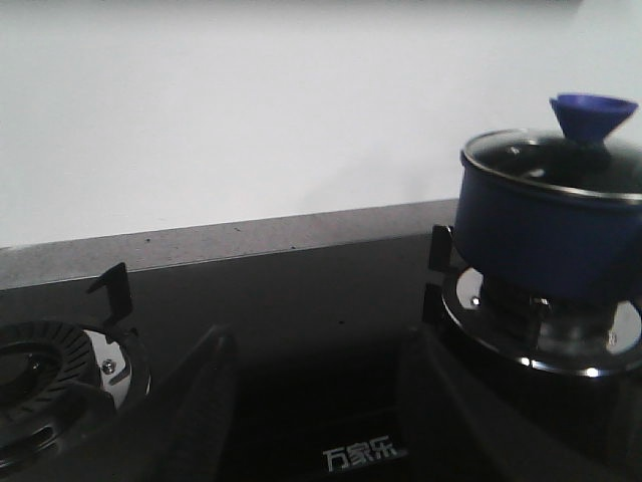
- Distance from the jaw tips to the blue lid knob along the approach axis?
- 25.7 centimetres more.
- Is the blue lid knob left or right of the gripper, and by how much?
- That's 19.2 centimetres right.
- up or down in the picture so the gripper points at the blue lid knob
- Move the hand up.
